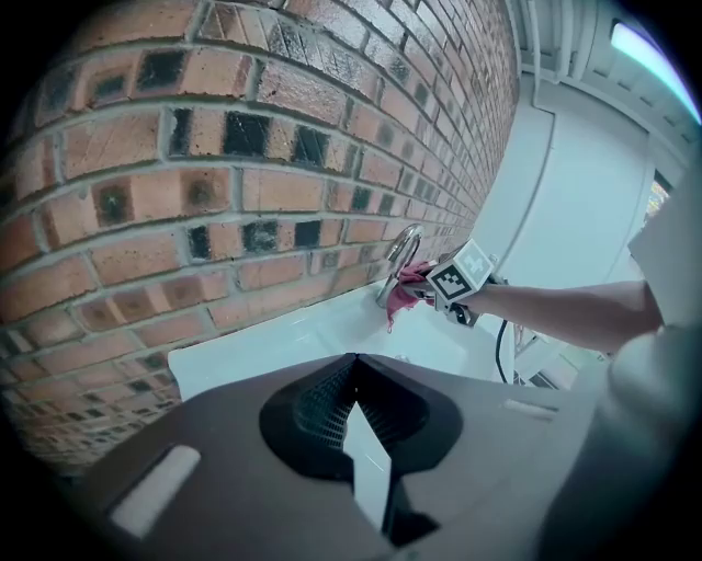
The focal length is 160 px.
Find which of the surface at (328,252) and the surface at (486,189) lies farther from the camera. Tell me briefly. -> The surface at (486,189), I'd say.
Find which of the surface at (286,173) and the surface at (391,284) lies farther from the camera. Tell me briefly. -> The surface at (391,284), I'd say.
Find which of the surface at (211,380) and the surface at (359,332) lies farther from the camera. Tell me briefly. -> The surface at (359,332), I'd say.
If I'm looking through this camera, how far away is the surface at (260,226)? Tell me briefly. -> Depth: 190 millimeters.
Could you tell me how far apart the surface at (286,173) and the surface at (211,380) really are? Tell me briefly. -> roughly 321 millimeters
